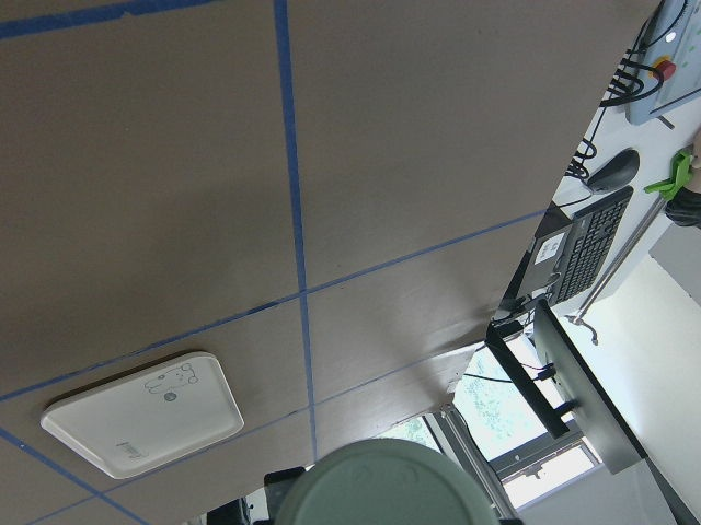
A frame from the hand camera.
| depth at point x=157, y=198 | 448 mm |
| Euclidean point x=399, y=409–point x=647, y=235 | 805 mm |
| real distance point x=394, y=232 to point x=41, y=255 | 385 mm |
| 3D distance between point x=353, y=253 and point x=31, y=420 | 448 mm |
